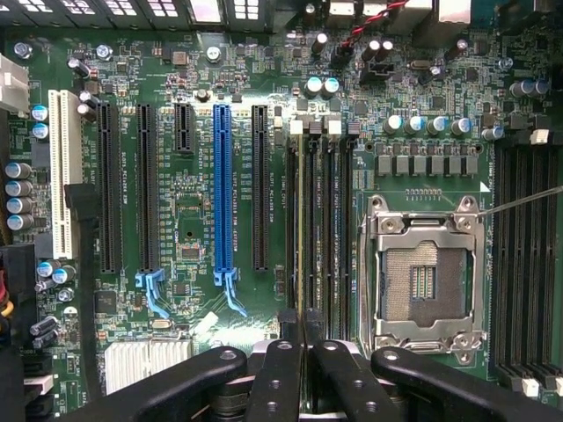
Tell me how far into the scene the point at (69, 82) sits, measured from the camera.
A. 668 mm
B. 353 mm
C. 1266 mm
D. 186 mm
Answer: D
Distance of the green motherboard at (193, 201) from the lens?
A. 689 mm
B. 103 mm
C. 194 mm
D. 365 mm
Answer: C
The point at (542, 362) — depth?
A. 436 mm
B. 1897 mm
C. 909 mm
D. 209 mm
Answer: D
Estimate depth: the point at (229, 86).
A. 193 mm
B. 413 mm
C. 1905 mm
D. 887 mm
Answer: A
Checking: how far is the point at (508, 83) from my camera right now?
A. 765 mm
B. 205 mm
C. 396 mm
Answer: B
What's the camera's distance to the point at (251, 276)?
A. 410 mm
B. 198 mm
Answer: B
